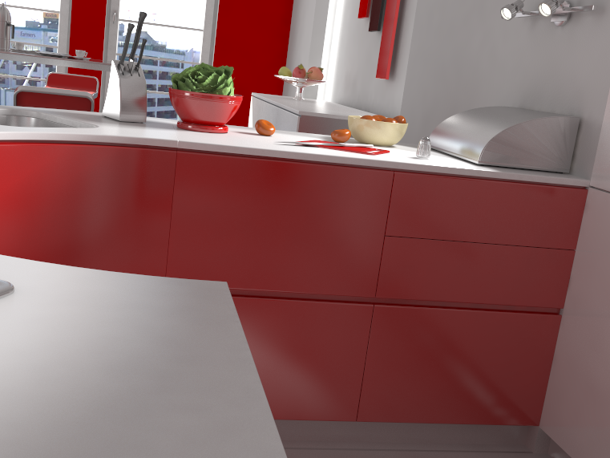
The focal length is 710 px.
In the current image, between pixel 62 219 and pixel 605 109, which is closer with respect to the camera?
pixel 62 219

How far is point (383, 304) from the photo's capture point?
2089mm

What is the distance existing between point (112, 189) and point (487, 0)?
1.77 meters

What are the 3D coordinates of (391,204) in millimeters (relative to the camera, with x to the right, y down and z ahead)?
(242, -70, 2004)

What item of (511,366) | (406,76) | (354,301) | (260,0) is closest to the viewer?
(354,301)

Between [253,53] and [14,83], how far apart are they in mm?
2216

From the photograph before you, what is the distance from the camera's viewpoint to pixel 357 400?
2.13 meters

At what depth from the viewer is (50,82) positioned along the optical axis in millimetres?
5416

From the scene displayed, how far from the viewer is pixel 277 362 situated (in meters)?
2.05

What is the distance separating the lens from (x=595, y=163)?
6.89 feet

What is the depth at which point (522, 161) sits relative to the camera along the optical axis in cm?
216

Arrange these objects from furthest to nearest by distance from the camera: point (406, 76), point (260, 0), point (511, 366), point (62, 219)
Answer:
1. point (260, 0)
2. point (406, 76)
3. point (511, 366)
4. point (62, 219)

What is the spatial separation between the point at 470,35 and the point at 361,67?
2.17 meters

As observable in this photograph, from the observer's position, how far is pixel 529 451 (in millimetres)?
2318

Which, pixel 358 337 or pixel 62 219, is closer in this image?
pixel 62 219

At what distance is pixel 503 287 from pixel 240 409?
180cm

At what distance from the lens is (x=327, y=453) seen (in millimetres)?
2128

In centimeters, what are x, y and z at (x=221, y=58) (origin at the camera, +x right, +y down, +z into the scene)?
(-78, -159, 656)

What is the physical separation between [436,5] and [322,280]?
184 centimetres

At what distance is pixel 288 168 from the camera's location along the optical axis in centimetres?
191

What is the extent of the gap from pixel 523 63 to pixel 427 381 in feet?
3.83

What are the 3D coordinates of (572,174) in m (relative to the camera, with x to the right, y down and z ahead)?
(0.81, -0.17, 2.20)

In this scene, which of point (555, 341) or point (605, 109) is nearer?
point (605, 109)
